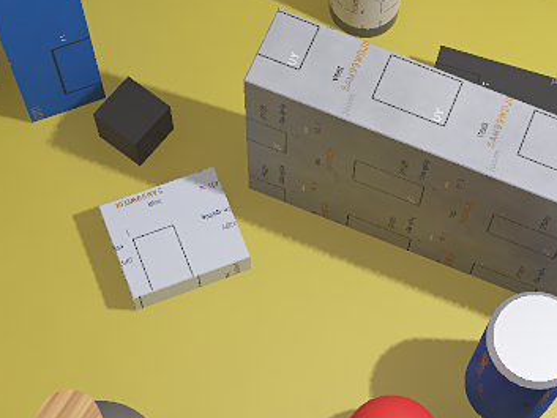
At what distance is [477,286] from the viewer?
1031mm

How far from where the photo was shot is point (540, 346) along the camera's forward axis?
2.911ft

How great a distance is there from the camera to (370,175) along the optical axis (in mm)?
945

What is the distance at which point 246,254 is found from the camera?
39.77 inches

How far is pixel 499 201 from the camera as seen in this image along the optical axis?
89.6cm

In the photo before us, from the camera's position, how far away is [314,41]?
2.962 feet

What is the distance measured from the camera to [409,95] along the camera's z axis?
889 millimetres

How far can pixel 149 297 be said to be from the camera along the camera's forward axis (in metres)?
1.008

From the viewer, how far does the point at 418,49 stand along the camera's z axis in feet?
3.621
